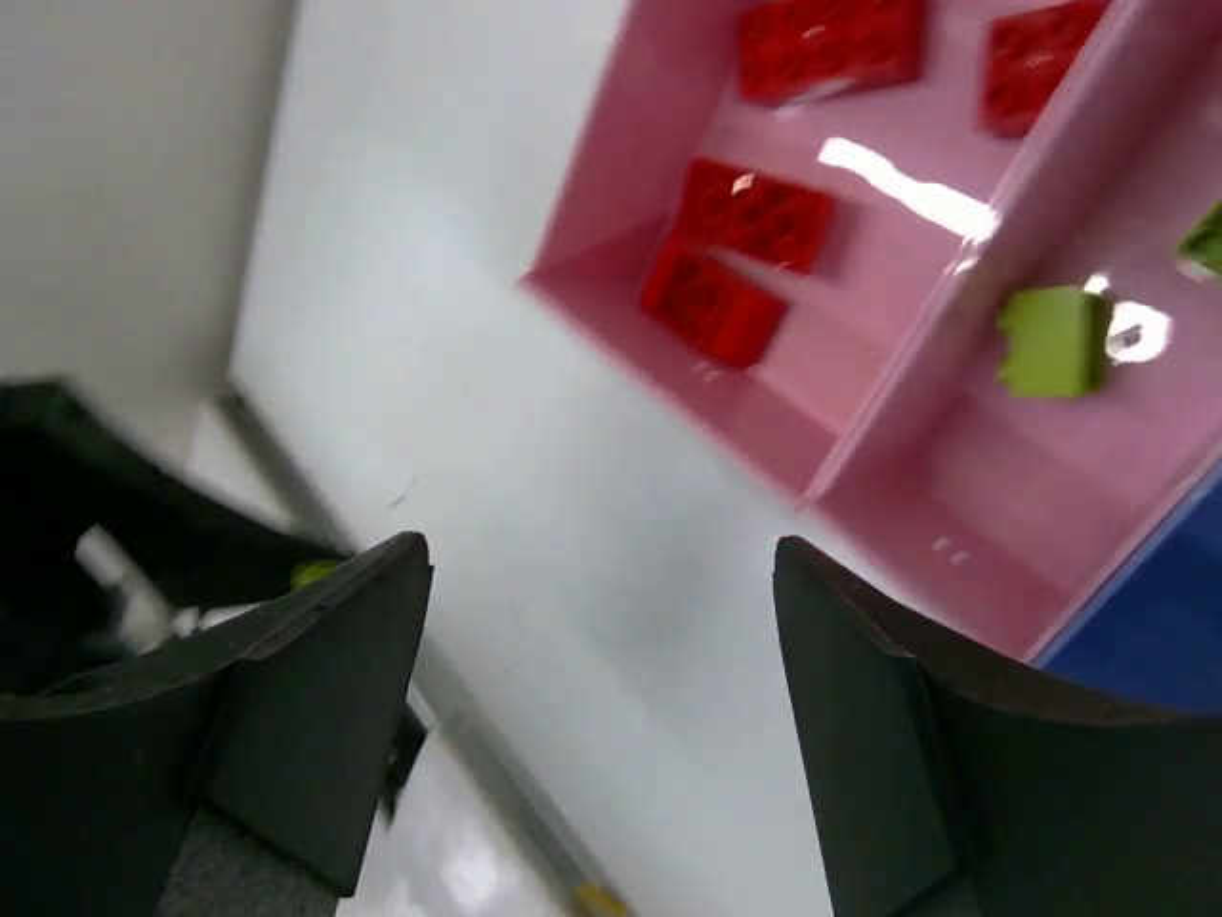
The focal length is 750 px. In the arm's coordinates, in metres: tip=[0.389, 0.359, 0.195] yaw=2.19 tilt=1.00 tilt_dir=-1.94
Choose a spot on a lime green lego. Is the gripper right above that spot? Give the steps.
Lime green lego: at (1054, 325)
Going straight down, the gripper lands at: (852, 488)
Error right in the image ≈ 0.051 m
Error up in the image ≈ 0.049 m
Image right, in the arm's axes = (cos(yaw), sin(yaw)) = (cos(2.19), sin(2.19)) = (-0.580, 0.814)
Image up, in the arm's axes = (-sin(yaw), cos(yaw)) = (-0.814, -0.580)
Move = error right * image right + error up * image up = 0.051 * (-0.580, 0.814) + 0.049 * (-0.814, -0.580) = (-0.069, 0.013) m
New position = tip + move = (0.389, 0.359) + (-0.069, 0.013) = (0.320, 0.372) m
Distance to move = sqrt((-0.069)^2 + 0.013^2) = 0.070 m
Lined up (within 0.02 m)? 0.070 >= 0.02, so no
